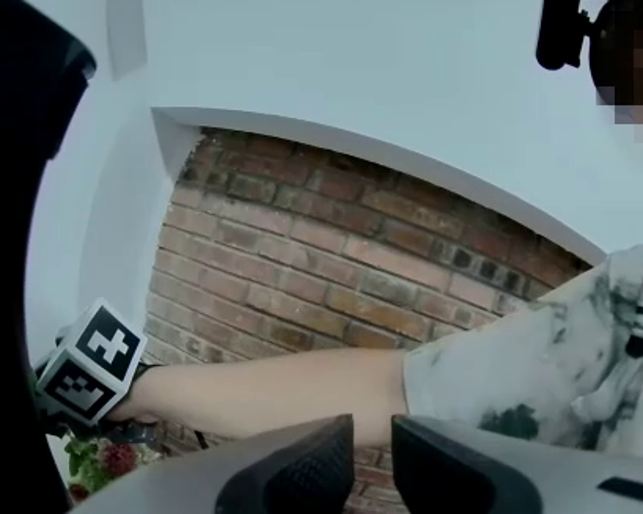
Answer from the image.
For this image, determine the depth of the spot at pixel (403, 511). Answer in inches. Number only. 16.4
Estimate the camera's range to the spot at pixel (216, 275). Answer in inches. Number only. 21.0
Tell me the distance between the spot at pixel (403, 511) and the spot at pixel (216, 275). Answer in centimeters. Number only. 82.5
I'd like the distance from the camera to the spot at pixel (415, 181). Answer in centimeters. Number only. 46.8
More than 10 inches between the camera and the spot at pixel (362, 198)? Yes.
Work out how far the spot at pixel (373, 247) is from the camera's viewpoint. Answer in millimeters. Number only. 473
